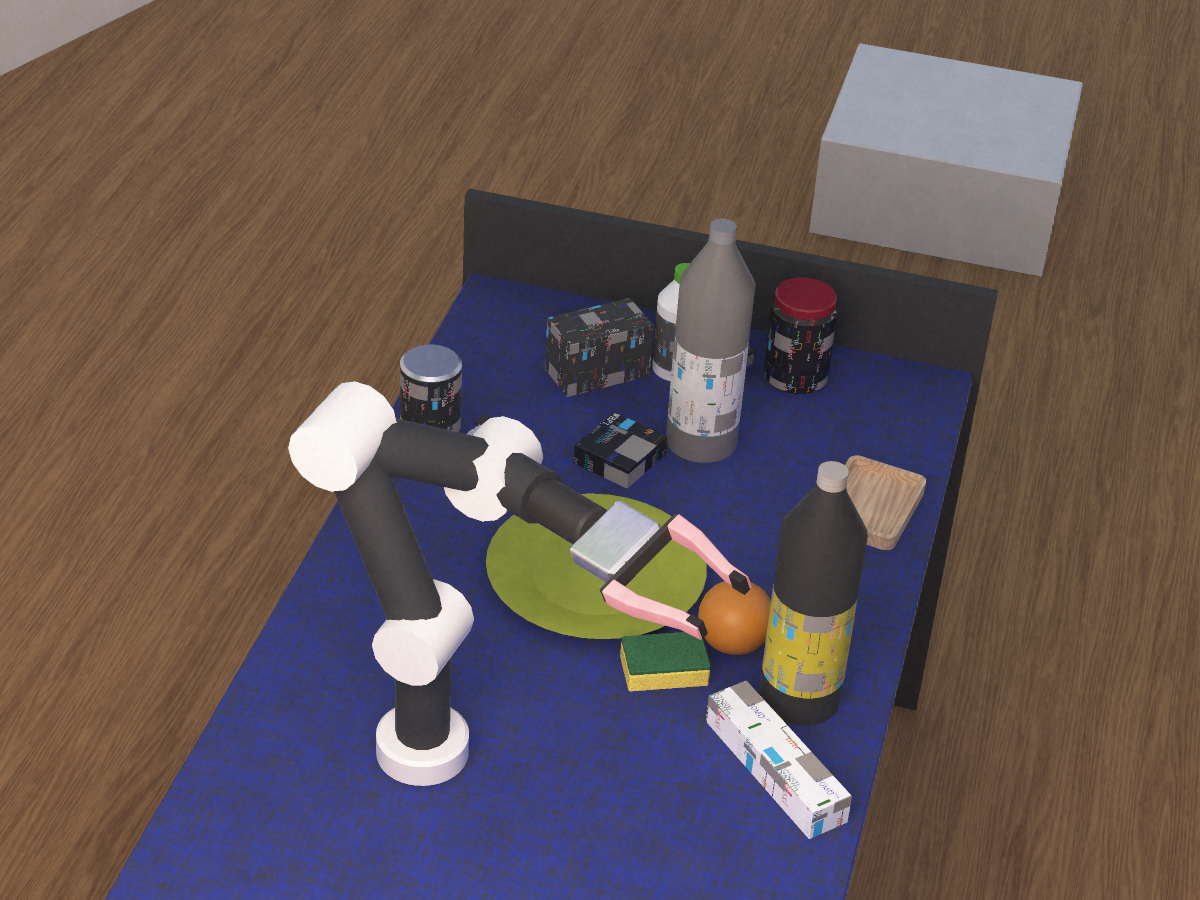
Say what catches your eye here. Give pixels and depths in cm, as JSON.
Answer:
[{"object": "can", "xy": [431, 387], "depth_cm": 268.0}, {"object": "sponge", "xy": [664, 661], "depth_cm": 243.1}]

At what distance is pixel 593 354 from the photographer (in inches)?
111.03

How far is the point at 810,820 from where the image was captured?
226.8 centimetres

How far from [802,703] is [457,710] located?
363 millimetres

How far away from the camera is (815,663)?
235.4cm

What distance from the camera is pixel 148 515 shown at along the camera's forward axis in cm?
355.3

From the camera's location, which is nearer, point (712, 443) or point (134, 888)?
point (134, 888)

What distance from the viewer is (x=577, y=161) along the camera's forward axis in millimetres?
4463

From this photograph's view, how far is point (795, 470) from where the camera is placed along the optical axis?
108.33 inches

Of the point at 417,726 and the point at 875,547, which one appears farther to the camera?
the point at 875,547

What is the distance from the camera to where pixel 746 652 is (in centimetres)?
246.4

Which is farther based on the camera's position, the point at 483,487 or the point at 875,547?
the point at 875,547

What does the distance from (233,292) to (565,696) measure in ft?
5.961

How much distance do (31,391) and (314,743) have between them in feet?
5.340

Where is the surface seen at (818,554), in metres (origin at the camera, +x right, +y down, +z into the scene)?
(0.218, 0.104, 2.266)

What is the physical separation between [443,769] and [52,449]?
158.2 cm

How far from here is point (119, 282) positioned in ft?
13.291

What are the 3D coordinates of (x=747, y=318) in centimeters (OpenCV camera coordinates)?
(17.2, -15.3, 264.7)
